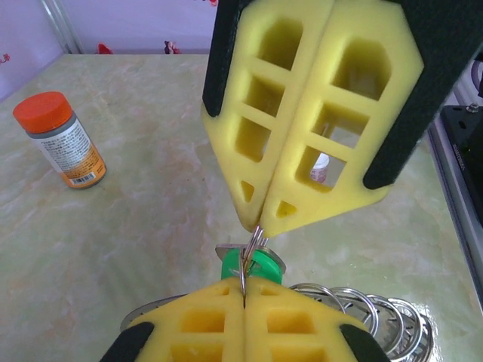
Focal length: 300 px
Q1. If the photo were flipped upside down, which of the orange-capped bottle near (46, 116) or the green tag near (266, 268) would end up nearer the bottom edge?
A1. the orange-capped bottle

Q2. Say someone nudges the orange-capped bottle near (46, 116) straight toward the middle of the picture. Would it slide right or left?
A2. right

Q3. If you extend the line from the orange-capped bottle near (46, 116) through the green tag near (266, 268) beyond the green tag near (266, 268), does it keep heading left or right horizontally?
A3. right

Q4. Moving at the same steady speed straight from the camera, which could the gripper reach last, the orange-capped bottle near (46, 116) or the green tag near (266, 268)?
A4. the orange-capped bottle

